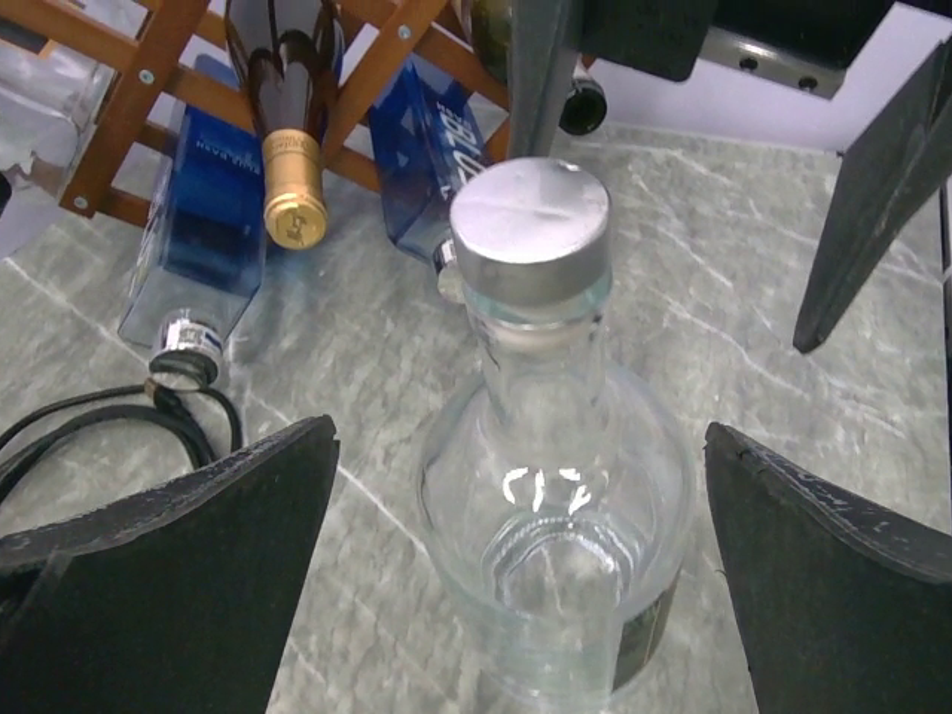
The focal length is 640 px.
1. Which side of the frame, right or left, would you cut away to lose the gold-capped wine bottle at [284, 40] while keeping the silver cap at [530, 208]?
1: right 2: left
2
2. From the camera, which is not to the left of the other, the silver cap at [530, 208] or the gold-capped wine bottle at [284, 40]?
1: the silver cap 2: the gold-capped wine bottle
1
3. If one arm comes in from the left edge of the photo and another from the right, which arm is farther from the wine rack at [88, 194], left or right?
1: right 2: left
1
